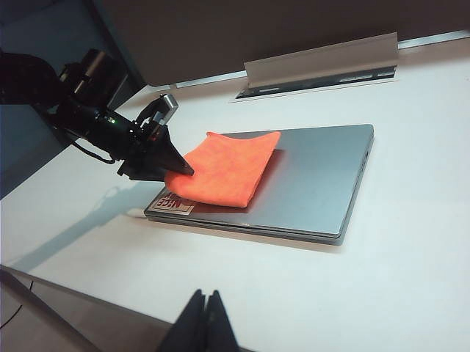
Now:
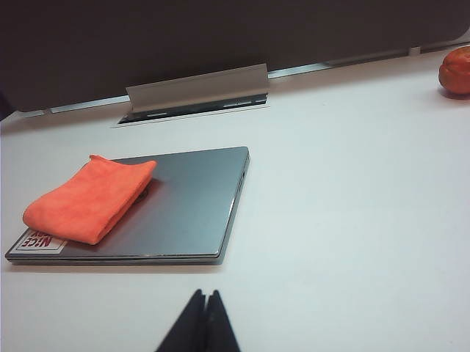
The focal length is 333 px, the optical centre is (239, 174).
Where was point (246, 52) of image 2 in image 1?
[374, 20]
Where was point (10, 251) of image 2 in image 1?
[148, 209]
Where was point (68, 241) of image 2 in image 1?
[196, 205]
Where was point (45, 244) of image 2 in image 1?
[176, 205]
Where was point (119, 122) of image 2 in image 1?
[236, 97]
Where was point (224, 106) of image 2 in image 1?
[340, 81]
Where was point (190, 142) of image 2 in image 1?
[307, 118]
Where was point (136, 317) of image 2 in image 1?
[257, 283]
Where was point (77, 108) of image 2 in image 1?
[199, 83]
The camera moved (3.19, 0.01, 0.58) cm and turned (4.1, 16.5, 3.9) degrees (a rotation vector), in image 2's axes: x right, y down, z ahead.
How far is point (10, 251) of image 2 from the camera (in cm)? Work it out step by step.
Same point in image 1: (148, 209)
Lens distortion: small
Without the rotation = (148, 209) rotated by (-4.1, -16.5, -3.9) degrees = (35, 251)
Shift in x = 35 − 10 = 25 px
Pixels from centre = 35 − 239 = -204 px
Depth = (focal length × move right − pixels from centre × move ahead) ÷ shift = (333 × 3.19 − (-204) × 0.58) ÷ 25 = (1062.27 − (-118.32)) ÷ 25 = 1180.59 ÷ 25 = 47.2 cm
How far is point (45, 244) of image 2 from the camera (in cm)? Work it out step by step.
Same point in image 1: (176, 205)
Lens distortion: small
Without the rotation = (176, 205) rotated by (-4.1, -16.5, -3.9) degrees = (70, 242)
Shift in x = 70 − 45 = 25 px
Pixels from centre = 70 − 239 = -169 px
Depth = (focal length × move right − pixels from centre × move ahead) ÷ shift = (333 × 3.19 − (-169) × 0.58) ÷ 25 = (1062.27 − (-98.02)) ÷ 25 = 1160.29 ÷ 25 = 46.4 cm
